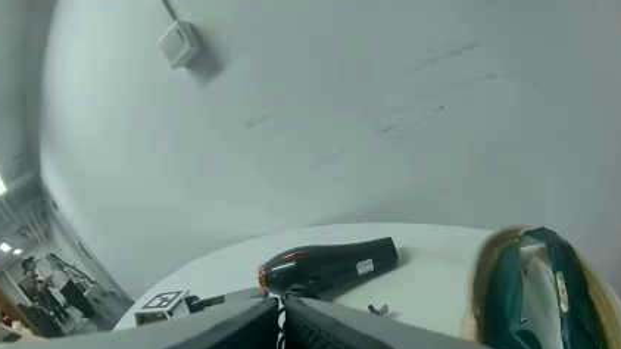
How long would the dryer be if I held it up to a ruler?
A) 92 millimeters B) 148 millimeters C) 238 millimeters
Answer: C) 238 millimeters
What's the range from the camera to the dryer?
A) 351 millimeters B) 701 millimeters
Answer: A) 351 millimeters
